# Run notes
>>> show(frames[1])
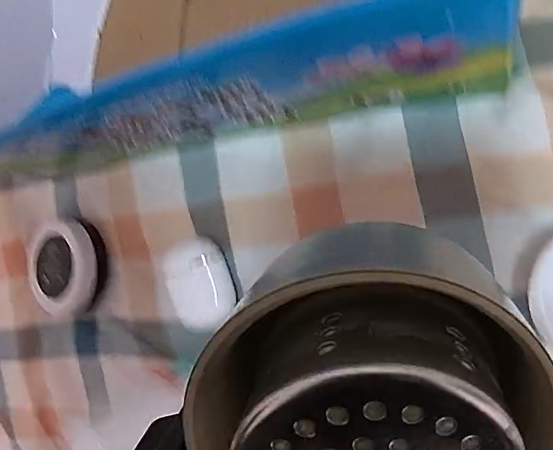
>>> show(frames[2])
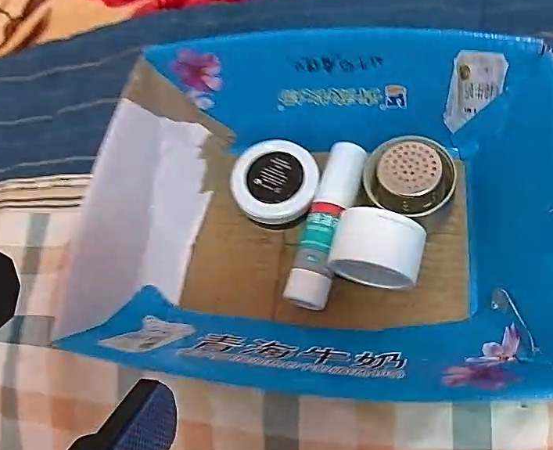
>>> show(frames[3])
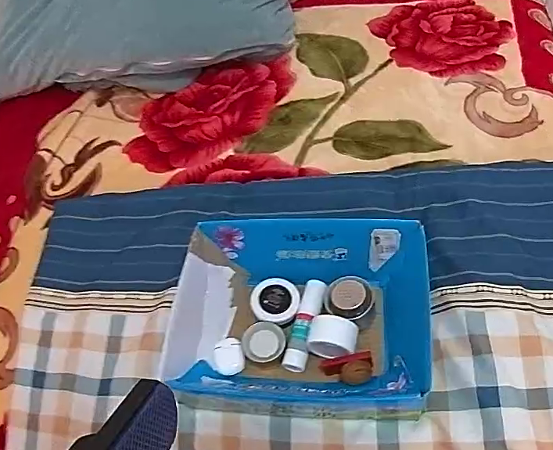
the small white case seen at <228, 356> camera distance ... 26.2in.
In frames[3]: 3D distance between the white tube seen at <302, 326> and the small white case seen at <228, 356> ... 4.5in.
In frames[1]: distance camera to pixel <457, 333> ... 3.3in.
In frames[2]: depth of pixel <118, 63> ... 20.5in.
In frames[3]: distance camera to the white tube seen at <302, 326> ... 26.3in.
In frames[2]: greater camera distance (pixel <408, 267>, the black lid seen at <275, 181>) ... The black lid seen at <275, 181>.
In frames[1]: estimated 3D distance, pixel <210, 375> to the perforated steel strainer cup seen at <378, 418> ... 1.4in.
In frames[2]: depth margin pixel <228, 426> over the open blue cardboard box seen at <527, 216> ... 2.7in.
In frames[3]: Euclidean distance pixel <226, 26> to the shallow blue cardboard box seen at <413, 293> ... 27.8in.
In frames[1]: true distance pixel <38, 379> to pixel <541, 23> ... 22.1in.
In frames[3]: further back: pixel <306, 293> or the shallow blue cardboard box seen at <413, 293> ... Pixel <306, 293>.
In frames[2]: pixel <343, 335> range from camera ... 13.7in.
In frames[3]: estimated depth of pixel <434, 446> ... 21.5in.
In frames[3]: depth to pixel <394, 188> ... 30.8in.
